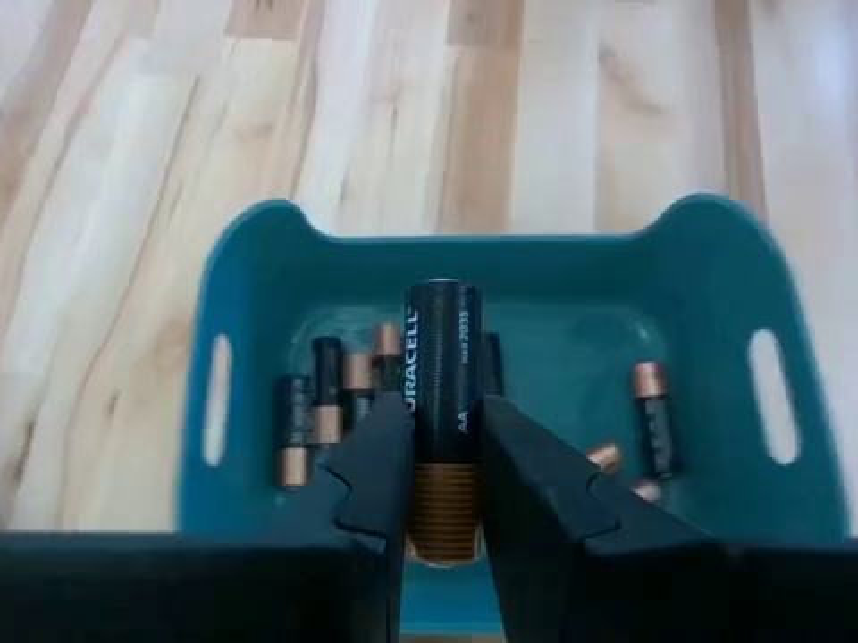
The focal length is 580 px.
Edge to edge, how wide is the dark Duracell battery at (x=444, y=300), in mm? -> 10 mm
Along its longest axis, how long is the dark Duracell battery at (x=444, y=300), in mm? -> 46 mm
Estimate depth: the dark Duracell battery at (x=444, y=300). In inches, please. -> 3.9 in
